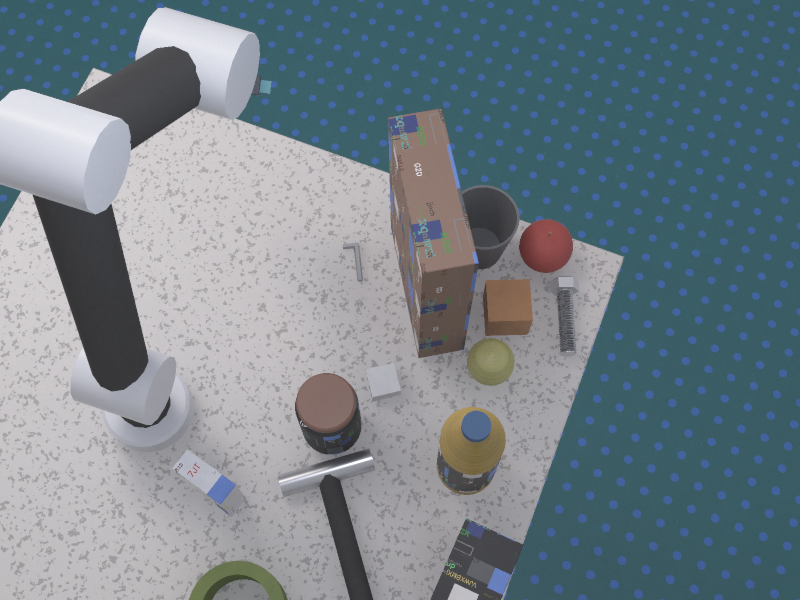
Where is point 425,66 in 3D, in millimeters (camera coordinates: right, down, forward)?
(61, -556, 2550)

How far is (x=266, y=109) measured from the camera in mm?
2509

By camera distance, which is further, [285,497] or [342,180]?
[342,180]

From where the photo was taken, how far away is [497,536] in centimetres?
114.6

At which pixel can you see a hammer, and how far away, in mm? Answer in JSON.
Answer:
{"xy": [337, 510], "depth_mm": 1215}

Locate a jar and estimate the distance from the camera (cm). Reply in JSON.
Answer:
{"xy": [328, 413], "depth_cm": 116.4}

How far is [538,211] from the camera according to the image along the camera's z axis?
2.414m

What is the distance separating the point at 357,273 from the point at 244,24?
4.730 feet

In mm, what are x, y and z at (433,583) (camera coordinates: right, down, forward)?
(38, 321, 1211)

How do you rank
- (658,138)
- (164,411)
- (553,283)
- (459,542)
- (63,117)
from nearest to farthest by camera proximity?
(63,117), (459,542), (164,411), (553,283), (658,138)

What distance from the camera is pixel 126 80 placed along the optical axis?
0.878 meters

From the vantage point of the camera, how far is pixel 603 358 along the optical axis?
2.291m

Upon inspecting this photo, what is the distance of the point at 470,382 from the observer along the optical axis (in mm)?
1295

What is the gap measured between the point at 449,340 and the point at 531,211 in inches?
47.28

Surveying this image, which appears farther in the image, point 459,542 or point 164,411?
point 164,411

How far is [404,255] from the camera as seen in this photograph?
1228 mm

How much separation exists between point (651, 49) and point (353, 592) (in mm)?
1785

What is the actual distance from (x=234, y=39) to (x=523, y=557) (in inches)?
58.32

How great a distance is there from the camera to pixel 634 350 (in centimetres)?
229.7
